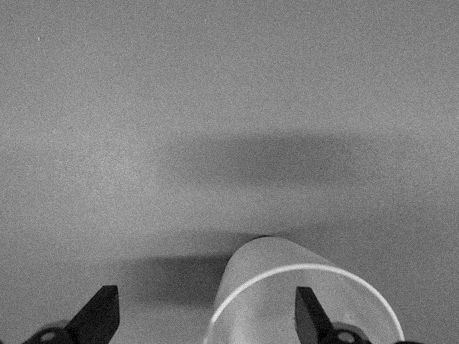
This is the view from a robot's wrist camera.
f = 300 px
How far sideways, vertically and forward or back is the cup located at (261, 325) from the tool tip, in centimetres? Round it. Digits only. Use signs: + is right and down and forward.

+3, +3, +3

